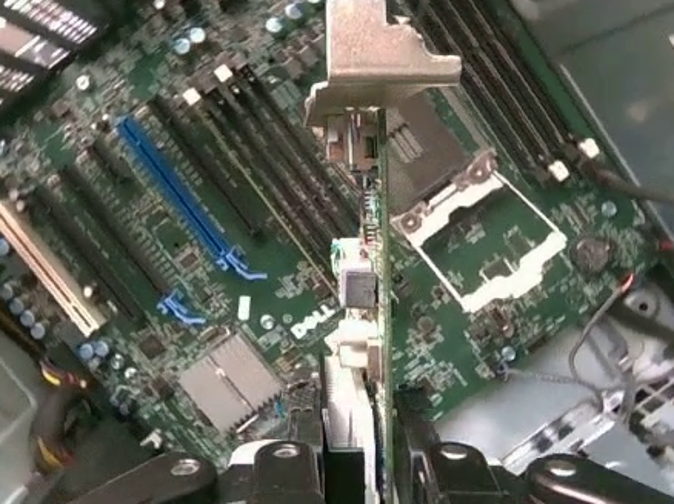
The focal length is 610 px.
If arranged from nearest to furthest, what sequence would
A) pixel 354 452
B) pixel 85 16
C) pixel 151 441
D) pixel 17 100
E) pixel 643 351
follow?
pixel 354 452 < pixel 85 16 < pixel 17 100 < pixel 151 441 < pixel 643 351

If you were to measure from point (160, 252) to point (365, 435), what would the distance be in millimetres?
230

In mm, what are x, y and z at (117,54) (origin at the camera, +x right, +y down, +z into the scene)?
(-118, -106, 318)

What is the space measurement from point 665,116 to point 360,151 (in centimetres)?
20.3

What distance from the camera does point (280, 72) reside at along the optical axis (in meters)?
0.325

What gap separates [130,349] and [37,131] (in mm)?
131

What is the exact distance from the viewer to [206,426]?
1.151ft

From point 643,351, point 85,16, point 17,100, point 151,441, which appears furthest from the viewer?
point 643,351

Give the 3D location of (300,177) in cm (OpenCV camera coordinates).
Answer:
(-2.0, -4.1, 33.0)

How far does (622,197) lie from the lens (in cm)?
34.9

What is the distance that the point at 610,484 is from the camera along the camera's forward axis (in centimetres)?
9.9

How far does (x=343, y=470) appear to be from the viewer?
125 mm

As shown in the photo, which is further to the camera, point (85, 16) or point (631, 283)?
point (631, 283)

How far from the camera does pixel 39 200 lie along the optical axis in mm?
321

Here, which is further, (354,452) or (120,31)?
(120,31)

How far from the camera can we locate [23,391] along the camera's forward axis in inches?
12.34

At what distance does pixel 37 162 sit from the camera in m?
0.324

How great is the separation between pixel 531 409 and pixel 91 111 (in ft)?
1.024

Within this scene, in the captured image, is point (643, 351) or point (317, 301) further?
point (643, 351)

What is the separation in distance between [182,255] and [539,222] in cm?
20.2

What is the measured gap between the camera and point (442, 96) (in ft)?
1.089

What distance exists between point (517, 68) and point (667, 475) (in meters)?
0.223

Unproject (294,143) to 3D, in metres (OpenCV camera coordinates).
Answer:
(-0.023, -0.059, 0.326)
